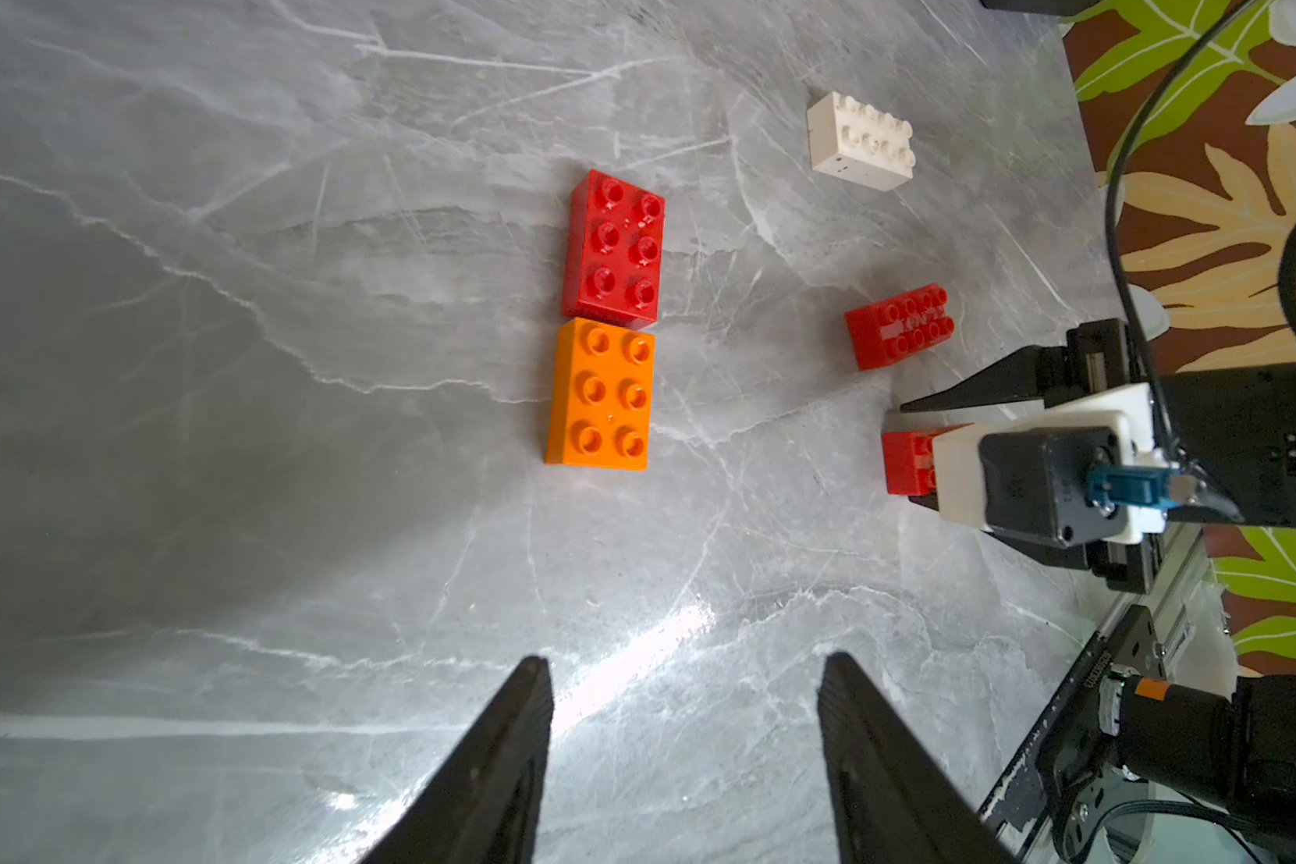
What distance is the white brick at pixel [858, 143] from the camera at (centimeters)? 27.5 cm, roughly.
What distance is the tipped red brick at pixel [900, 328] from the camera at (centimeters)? 28.7 cm, roughly.
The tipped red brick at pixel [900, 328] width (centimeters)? Around 3.0 cm across.
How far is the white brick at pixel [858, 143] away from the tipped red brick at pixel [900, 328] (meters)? ~0.094 m
